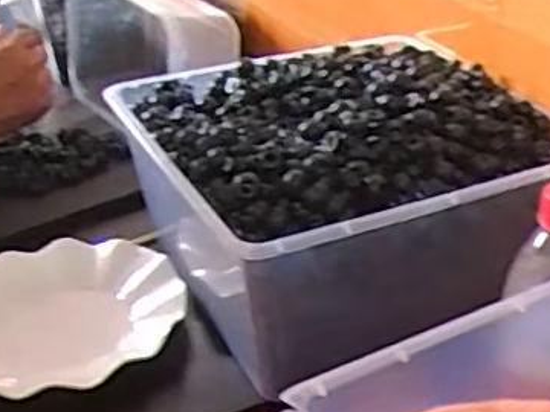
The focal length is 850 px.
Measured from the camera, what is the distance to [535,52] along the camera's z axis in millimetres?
649

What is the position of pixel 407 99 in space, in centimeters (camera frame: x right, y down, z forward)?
(9.5, -7.6, 61.0)

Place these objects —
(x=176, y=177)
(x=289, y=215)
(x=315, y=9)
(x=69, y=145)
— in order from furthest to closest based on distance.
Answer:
1. (x=315, y=9)
2. (x=69, y=145)
3. (x=176, y=177)
4. (x=289, y=215)

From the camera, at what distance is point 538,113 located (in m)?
0.633

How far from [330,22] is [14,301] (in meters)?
0.662

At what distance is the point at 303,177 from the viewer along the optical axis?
1.806ft

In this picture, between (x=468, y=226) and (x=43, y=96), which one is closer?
(x=468, y=226)

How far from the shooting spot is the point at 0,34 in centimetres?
84.7

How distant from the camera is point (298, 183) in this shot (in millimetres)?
549

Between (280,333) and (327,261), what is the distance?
0.071 meters

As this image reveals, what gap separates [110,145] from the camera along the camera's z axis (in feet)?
2.830

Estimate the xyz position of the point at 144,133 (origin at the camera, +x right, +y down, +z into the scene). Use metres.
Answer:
(-0.094, -0.052, 0.626)

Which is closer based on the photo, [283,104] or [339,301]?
[339,301]

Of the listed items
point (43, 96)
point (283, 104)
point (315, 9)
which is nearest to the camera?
point (283, 104)

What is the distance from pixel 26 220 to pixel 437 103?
0.389m

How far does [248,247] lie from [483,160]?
0.584 feet

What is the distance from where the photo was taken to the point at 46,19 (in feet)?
3.487

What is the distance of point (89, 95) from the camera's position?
991 millimetres

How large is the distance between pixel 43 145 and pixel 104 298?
241mm

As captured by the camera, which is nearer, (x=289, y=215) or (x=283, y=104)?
(x=289, y=215)

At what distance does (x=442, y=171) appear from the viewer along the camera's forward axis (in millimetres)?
564

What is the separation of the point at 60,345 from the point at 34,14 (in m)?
0.589

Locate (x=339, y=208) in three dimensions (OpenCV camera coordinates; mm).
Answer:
(41, 1, 539)
